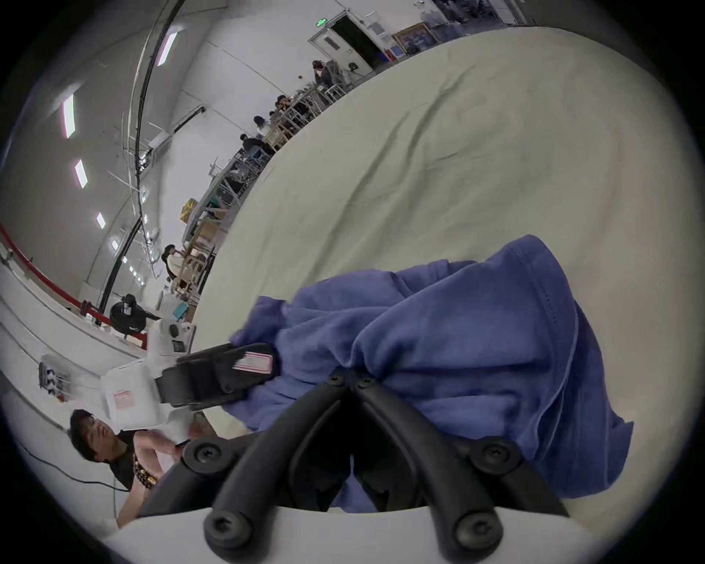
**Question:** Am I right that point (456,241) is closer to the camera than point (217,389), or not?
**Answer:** Yes

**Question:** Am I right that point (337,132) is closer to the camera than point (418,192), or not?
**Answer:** No

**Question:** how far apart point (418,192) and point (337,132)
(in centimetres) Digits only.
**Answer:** 44.6

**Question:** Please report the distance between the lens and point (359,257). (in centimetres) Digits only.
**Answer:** 20.8

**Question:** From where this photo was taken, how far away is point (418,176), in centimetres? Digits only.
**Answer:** 20.0

